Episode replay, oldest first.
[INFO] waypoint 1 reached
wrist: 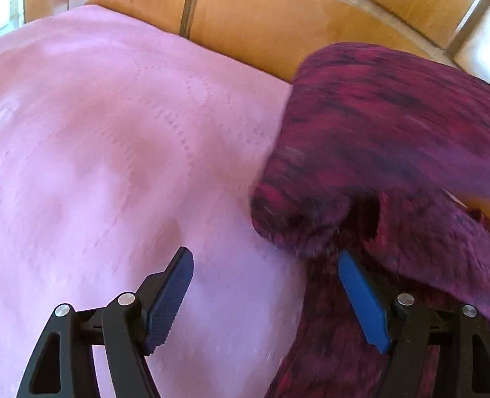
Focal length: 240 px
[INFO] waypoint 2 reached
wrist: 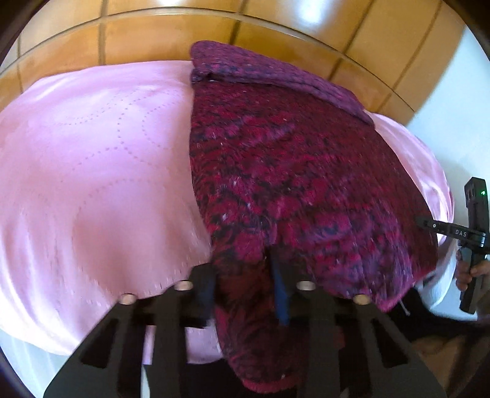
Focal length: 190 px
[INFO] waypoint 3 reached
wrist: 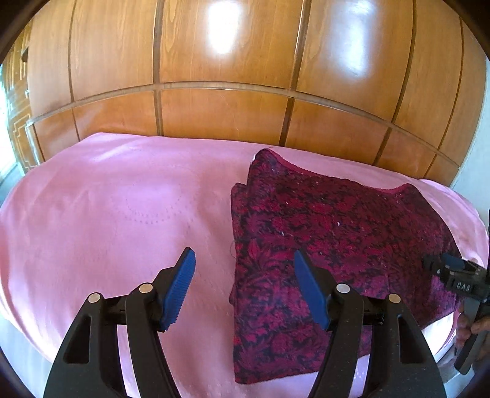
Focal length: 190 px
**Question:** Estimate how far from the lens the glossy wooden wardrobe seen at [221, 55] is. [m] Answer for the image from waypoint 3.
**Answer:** 0.378 m

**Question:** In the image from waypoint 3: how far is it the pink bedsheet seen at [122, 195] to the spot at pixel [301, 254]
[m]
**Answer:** 0.308 m

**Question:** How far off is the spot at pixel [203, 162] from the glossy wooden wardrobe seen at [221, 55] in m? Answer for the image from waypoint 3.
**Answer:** 0.299 m

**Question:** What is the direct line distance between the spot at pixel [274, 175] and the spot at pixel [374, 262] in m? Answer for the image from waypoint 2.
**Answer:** 0.114 m

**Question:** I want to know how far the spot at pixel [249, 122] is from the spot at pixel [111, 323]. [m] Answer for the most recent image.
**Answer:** 0.544 m

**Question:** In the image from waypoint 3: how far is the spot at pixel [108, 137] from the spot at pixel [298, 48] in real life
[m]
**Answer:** 0.620 m

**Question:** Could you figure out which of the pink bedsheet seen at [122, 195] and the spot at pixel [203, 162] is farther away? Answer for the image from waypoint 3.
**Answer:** The spot at pixel [203, 162]

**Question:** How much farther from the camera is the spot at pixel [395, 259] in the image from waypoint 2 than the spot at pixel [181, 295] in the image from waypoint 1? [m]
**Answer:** 0.025 m

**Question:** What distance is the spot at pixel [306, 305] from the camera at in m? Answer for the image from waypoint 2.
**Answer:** 0.068 m

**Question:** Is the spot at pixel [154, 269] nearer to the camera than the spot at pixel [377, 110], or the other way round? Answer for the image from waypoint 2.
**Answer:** The spot at pixel [154, 269]

